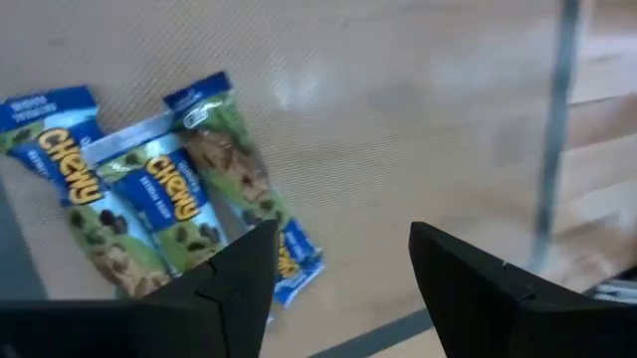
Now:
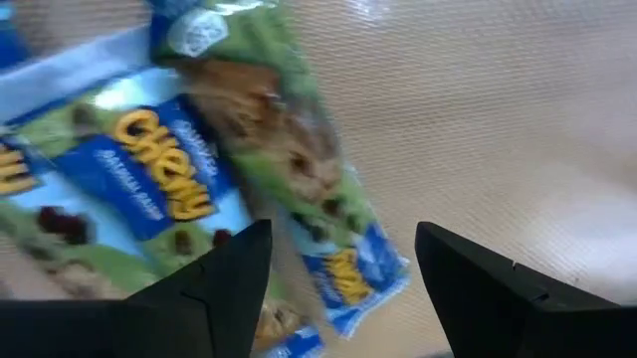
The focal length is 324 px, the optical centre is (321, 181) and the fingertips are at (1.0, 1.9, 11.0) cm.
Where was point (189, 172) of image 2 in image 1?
[184, 189]
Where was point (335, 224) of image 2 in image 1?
[268, 216]
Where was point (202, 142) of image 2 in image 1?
[191, 173]
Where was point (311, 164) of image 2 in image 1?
[252, 181]
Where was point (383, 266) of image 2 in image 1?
[304, 250]
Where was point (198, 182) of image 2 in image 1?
[189, 195]
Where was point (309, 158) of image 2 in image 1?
[251, 178]
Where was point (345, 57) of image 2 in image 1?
[269, 126]
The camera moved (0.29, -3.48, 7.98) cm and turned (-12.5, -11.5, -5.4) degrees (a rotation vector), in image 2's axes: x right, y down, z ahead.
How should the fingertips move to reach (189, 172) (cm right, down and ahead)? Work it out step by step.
Match in image 1: (184, 189)
Lens distortion: small
With the camera's turn undone = (184, 189) rotated by (12.5, 11.5, 5.4) degrees = (257, 110)
Disparity in x = 257 - 189 = 68 px
Pixels from centre = 257 - 321 = -64 px
Depth = (focal length * move right - pixels from centre * move ahead) / disparity = (324 * 0.29 - (-64) * 7.98) / 68 = (93.96 - (-510.72)) / 68 = 604.68 / 68 = 8.9 cm
Right of the camera = (x - centre x) * depth / focal length = (189 - 321) * 8.9 / 324 = -3.6 cm
Down from the camera = (y - centre y) * depth / focal length = (172 - 181) * 8.9 / 324 = -0.2 cm
Offset = (right, down, depth) - fingertips = (-3.6, -0.2, 8.9) - (1.0, 1.9, 11.0) = (-4.6, -2.1, -2.1) cm
Is that point where the fingertips would close? no
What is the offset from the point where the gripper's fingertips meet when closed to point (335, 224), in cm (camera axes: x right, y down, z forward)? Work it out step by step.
Match in image 1: (268, 216)
Lens distortion: small
With the camera's turn undone = (268, 216) rotated by (12.5, 11.5, 5.4) degrees = (334, 143)
Disparity in y = 143 - 224 = -81 px
Pixels from centre = 143 - 181 = -38 px
Depth = (focal length * move down - pixels from centre * move ahead) / disparity = (324 * (-3.48) - (-38) * 7.98) / (-81) = (-1127.52 - (-303.24)) / (-81) = -824.28 / (-81) = 10.2 cm
Right of the camera = (x - centre x) * depth / focal length = (335 - 321) * 10.2 / 324 = 0.4 cm
Down from the camera = (y - centre y) * depth / focal length = (224 - 181) * 10.2 / 324 = 1.4 cm
Offset = (right, down, depth) - fingertips = (0.4, 1.4, 10.2) - (1.0, 1.9, 11.0) = (-0.6, -0.5, -0.8) cm
Is that point where the fingertips would close? yes
